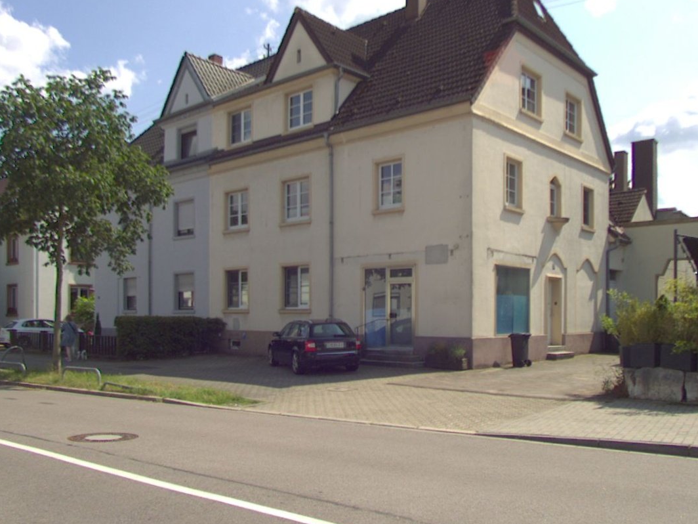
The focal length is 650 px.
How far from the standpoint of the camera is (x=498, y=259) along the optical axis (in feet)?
63.1

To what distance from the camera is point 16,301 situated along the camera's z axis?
125 feet

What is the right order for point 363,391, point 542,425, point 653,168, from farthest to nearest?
point 653,168, point 363,391, point 542,425

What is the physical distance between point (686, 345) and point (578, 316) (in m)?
12.9

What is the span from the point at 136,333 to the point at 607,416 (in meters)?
17.0

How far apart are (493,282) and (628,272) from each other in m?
10.9

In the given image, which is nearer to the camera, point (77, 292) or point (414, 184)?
point (414, 184)

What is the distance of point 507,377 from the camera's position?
16.5 meters

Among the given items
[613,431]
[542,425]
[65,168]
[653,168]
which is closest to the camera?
[613,431]

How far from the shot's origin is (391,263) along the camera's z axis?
20.0 meters

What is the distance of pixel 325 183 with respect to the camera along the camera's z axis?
22.0 meters

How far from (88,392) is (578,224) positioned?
1743cm

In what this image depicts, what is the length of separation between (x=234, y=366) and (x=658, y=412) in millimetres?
13303

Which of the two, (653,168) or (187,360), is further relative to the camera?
(653,168)

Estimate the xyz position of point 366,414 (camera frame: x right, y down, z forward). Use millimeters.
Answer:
(301, 2532, 11021)

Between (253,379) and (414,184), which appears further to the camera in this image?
(414,184)

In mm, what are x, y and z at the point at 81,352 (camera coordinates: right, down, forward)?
(-10146, 3320, 24387)

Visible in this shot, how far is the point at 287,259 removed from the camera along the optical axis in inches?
906

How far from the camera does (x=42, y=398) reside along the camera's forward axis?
13.5 metres

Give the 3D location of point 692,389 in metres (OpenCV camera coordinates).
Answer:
(5.83, 2.12, 11.14)

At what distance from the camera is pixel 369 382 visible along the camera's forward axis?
15.6 meters

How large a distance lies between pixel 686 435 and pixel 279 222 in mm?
16883

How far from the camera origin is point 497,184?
19.4 meters
